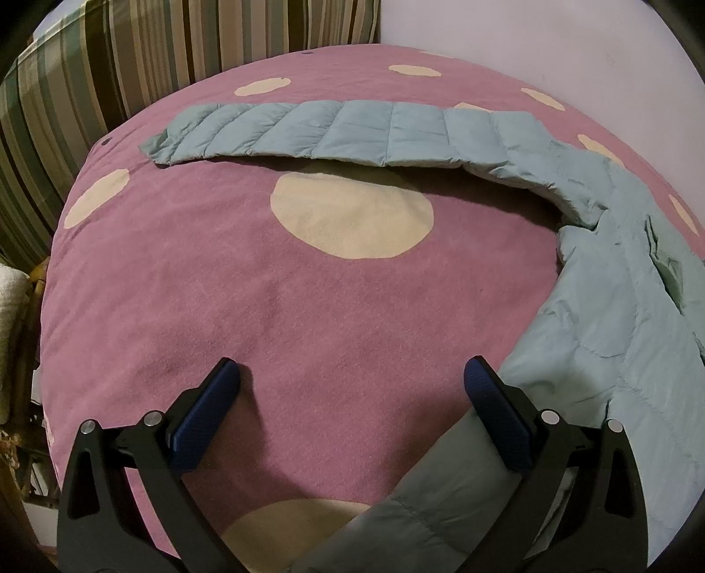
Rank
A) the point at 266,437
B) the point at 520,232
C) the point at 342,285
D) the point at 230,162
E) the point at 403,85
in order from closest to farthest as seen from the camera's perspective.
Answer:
the point at 266,437
the point at 342,285
the point at 520,232
the point at 230,162
the point at 403,85

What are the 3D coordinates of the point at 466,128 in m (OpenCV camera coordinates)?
(0.105, -0.146, 0.203)

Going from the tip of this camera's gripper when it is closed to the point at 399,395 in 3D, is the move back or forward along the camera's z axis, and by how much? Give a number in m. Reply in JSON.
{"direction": "back", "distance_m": 0.032}

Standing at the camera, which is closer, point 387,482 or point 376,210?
point 387,482

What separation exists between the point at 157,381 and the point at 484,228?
0.20 metres

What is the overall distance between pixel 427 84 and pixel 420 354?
1.407ft

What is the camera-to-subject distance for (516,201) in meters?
0.17

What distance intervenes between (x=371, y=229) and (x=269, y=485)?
13.2 centimetres

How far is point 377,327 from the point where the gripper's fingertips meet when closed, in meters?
0.03

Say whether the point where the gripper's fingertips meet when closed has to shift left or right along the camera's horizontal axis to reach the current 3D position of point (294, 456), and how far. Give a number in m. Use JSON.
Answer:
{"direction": "left", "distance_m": 0.021}

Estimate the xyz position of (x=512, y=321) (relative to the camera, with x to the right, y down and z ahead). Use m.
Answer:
(0.078, 0.016, 0.116)

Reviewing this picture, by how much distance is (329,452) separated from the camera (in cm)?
8.7

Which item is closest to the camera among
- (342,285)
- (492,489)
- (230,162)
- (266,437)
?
(492,489)

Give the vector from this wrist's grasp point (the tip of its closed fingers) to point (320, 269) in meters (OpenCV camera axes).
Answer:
(-0.015, -0.043, 0.000)

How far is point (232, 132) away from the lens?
20.0 centimetres

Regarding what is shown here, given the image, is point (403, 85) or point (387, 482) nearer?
point (387, 482)

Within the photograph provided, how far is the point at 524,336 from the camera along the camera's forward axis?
0.10 meters

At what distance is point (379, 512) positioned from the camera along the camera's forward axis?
0.07 m

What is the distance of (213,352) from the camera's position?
0.11 metres

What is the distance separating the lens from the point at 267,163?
0.18 meters

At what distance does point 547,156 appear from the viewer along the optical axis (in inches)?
6.60

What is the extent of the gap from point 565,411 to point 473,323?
6.0 centimetres

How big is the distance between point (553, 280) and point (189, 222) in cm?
23.1

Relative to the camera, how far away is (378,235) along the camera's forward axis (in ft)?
0.47

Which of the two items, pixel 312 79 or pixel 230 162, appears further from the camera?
pixel 312 79

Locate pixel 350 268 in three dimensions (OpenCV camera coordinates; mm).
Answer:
(-1, -9, 131)

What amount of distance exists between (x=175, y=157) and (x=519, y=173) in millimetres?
286
